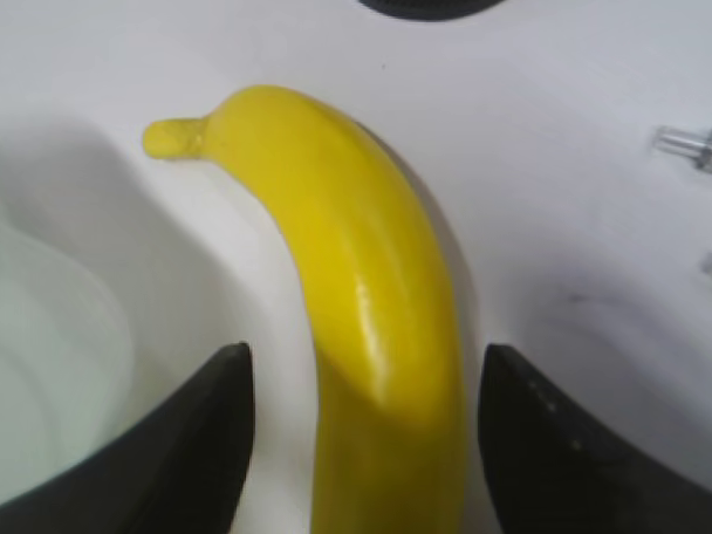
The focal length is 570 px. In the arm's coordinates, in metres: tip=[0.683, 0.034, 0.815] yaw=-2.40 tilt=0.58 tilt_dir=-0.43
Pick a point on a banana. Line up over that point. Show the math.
Banana: pixel (375, 299)
Where the gripper would land: (364, 401)
Gap right in the image ≈ 0.002 m
Gap up in the image ≈ 0.021 m
Image right, in the arm's axes = (cos(yaw), sin(yaw)) = (cos(-2.40), sin(-2.40)) = (-0.737, -0.675)
Image up, in the arm's axes = (-sin(yaw), cos(yaw)) = (0.675, -0.737)
Move = gap right · image right + gap up · image up = 0.002 · (-0.737, -0.675) + 0.021 · (0.675, -0.737) = (0.013, -0.017) m
Target = tip + move = (0.683, 0.034) + (0.013, -0.017) = (0.696, 0.017) m
Length of the move = √(0.013² + (-0.017)²) = 0.021 m
Lined up before moving (within 0.02 m)? 0.021 ≥ 0.02, so no
